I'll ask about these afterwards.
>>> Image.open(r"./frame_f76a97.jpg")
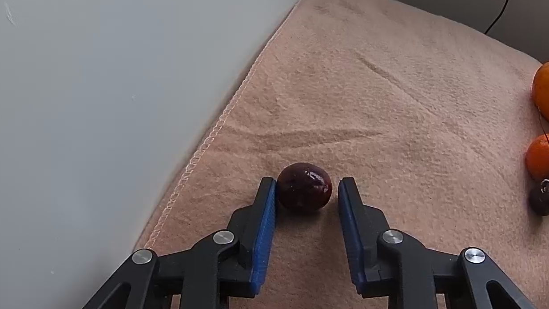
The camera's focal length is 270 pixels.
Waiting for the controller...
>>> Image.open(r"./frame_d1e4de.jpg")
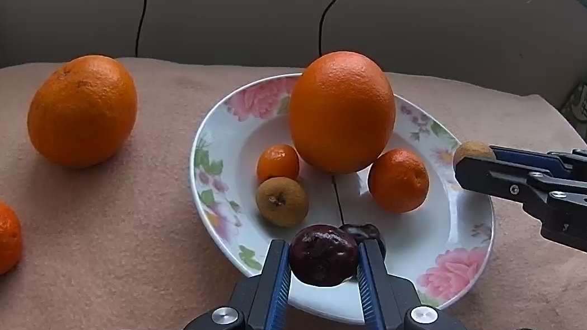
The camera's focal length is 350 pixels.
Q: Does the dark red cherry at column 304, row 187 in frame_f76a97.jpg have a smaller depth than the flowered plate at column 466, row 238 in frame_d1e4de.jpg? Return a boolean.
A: True
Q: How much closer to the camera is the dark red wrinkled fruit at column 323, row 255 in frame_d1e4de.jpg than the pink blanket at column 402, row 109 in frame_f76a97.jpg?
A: 2.3 inches.
